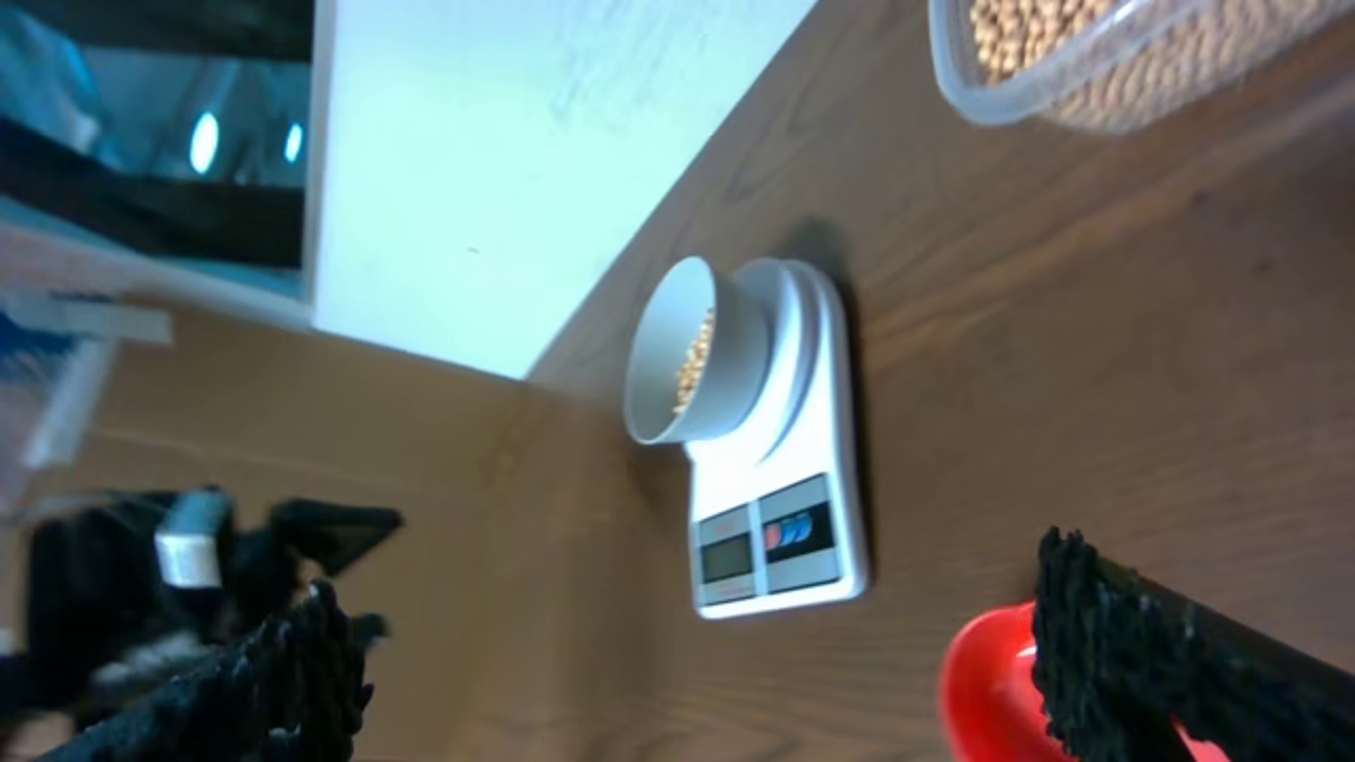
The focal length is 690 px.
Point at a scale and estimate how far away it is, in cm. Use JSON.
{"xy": [773, 532], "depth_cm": 39.5}
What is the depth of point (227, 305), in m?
1.060
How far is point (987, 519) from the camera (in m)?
0.290
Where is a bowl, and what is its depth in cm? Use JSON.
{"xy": [693, 293], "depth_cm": 46.0}
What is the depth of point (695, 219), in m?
0.671
